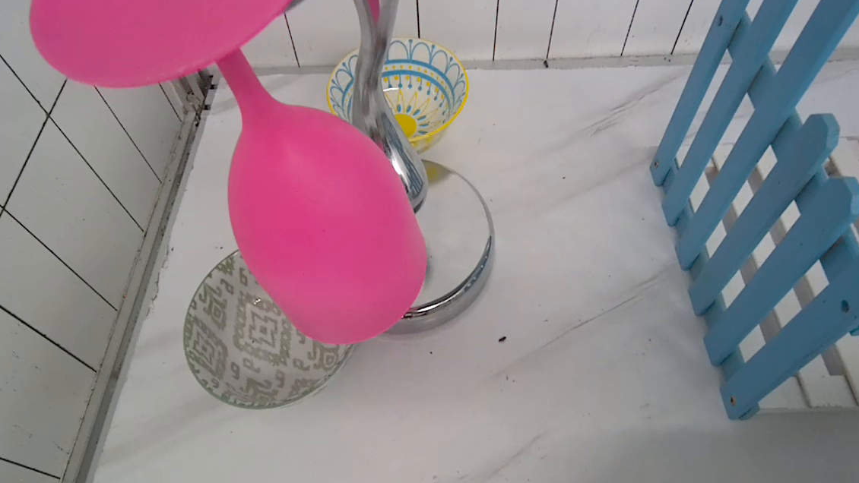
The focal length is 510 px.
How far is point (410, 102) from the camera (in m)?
0.476
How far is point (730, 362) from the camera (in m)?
0.345
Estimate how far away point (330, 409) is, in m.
0.353
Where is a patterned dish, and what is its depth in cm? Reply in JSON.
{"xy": [258, 364], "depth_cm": 35.6}
